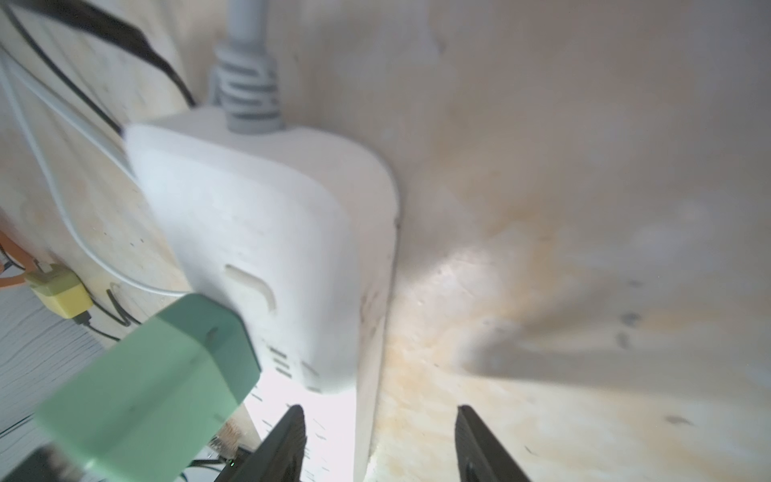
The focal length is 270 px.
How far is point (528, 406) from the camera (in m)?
0.10
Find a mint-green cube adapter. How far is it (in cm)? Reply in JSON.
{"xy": [132, 419], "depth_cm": 7.1}
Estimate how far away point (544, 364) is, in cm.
8.4
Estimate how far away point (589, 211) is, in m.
0.06
